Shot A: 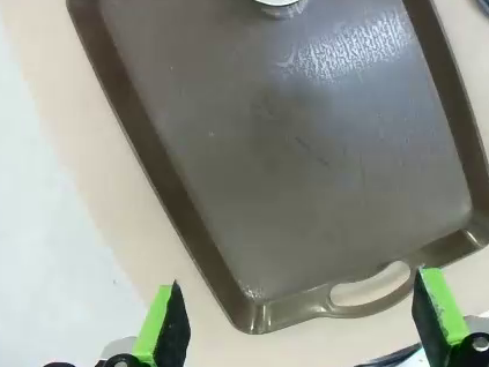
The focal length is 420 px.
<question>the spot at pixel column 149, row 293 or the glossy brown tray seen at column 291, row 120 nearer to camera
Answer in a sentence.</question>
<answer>The glossy brown tray seen at column 291, row 120 is closer.</answer>
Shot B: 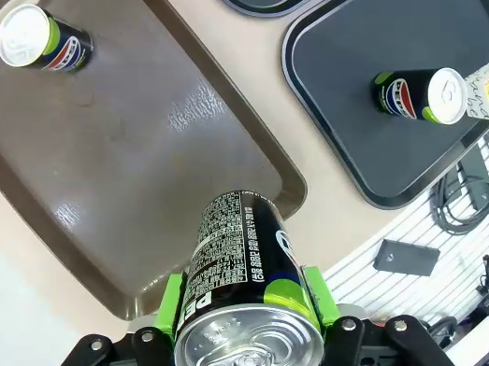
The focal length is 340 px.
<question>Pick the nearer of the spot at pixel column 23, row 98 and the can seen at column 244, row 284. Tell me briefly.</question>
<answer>The can seen at column 244, row 284.</answer>
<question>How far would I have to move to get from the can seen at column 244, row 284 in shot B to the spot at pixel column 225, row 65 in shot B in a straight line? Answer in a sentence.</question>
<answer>It's about 11.3 inches.</answer>
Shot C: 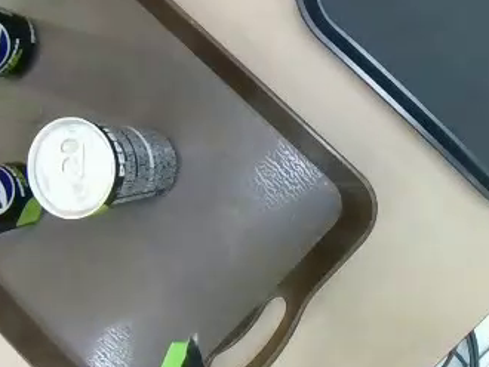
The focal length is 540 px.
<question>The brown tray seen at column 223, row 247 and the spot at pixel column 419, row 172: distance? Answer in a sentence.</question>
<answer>That's roughly 5.9 inches.</answer>
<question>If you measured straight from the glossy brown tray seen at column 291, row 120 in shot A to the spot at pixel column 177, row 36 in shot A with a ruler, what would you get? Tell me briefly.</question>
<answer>Roughly 4.9 inches in a straight line.</answer>
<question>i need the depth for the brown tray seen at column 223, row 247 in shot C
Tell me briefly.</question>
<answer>15.1 inches.</answer>
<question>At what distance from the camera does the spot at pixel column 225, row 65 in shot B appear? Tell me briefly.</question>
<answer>Depth: 13.7 inches.</answer>
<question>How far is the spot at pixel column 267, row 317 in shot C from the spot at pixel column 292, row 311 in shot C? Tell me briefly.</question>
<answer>roughly 1.1 inches</answer>
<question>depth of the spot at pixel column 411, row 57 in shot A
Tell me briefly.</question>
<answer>13.1 inches, roughly.</answer>
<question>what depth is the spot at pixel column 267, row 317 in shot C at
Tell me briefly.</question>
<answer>Estimated at 15.0 inches.</answer>
